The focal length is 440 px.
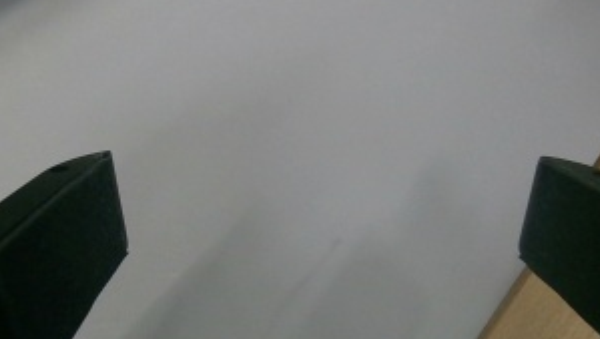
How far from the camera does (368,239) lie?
129 millimetres

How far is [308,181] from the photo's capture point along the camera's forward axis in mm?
139

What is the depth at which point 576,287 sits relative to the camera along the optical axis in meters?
0.079

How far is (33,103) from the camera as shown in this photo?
0.506 ft

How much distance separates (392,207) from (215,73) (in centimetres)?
8.0

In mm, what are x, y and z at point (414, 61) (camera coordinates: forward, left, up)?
(164, -43, 40)

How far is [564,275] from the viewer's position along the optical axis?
0.082m

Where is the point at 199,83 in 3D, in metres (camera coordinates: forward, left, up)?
(0.159, 0.036, 0.031)

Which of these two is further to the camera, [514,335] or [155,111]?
[155,111]

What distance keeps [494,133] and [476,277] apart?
52 mm

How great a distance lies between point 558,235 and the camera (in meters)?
0.083

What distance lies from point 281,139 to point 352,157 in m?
0.024

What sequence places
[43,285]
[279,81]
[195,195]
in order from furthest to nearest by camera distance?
[279,81], [195,195], [43,285]

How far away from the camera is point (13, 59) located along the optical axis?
164 millimetres

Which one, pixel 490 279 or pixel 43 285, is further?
pixel 490 279

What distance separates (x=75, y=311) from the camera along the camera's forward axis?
0.243ft

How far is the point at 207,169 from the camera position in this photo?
14.1 cm

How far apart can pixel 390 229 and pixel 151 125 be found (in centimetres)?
8.7

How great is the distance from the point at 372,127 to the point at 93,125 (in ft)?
0.315

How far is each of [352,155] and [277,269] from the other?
45 mm

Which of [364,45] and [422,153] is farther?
[364,45]

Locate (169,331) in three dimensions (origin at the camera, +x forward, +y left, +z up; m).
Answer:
(0.116, 0.035, -0.044)

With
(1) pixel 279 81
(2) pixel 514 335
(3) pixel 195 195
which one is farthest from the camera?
(1) pixel 279 81
